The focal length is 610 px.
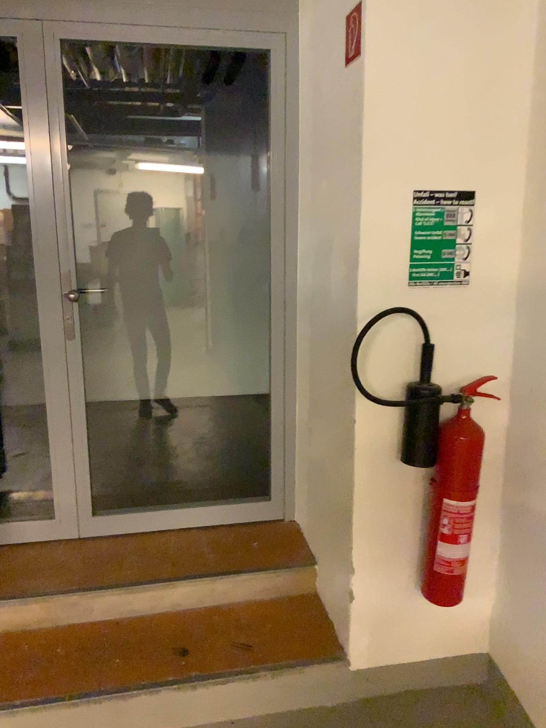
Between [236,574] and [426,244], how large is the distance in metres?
1.45

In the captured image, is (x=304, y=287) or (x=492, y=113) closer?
(x=492, y=113)

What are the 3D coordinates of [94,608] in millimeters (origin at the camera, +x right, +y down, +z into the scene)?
(-652, 926, 2229)

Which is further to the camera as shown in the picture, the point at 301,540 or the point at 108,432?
the point at 108,432

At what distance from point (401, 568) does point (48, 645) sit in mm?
1231

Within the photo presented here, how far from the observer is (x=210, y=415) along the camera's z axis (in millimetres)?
4504

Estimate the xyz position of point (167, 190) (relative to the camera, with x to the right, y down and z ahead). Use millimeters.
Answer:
(-771, -1227, 4508)

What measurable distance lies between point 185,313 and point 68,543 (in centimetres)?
244

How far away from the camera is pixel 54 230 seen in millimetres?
2359

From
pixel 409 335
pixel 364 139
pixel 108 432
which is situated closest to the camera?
pixel 364 139

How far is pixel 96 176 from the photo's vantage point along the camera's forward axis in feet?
14.5

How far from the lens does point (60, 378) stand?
8.20 ft

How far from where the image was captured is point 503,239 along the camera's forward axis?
74.3 inches

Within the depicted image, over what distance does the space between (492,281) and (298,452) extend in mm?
1108

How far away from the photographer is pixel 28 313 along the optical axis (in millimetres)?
4574

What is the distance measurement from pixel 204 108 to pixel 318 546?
3.36 metres

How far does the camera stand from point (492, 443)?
2.01 metres

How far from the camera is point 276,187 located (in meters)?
2.54

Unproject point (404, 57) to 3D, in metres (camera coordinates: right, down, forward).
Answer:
(0.37, -0.84, 1.72)

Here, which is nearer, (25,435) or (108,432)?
(108,432)

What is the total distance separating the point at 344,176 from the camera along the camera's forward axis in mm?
1945

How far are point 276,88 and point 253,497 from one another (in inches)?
69.9

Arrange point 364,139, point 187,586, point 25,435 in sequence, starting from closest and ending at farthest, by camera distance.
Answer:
point 364,139, point 187,586, point 25,435
